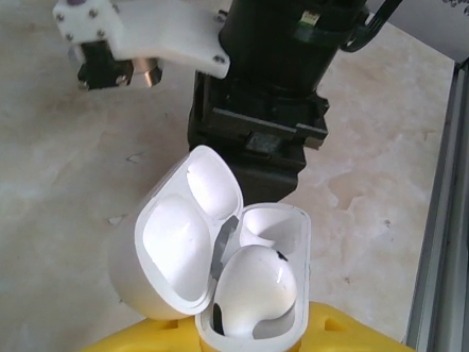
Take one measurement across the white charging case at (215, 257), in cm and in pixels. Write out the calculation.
Physical size ≈ 3.7 cm
Edge pixels: (139, 206), (307, 319)
Size in the image = √((307 − 139)² + (319 − 206)²) = 202 px
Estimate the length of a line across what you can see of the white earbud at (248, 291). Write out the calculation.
Physical size ≈ 1.4 cm
Edge pixels: (218, 282), (291, 306)
Size in the image = √((291 − 218)² + (306 − 282)²) = 77 px
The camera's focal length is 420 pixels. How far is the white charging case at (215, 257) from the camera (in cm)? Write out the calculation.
Depth = focal length × physical size ÷ size in the image = 420 × 3.7 ÷ 202 = 7.7 cm
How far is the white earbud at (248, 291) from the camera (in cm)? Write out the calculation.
Depth = focal length × physical size ÷ size in the image = 420 × 1.4 ÷ 77 = 7.6 cm
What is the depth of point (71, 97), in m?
0.304
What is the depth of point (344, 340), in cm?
7.2
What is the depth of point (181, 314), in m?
0.072
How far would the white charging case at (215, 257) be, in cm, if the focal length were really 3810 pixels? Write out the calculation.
Depth = focal length × physical size ÷ size in the image = 3810 × 3.7 ÷ 202 = 69.8 cm
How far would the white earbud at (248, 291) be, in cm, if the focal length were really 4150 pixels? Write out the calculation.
Depth = focal length × physical size ÷ size in the image = 4150 × 1.4 ÷ 77 = 75.5 cm
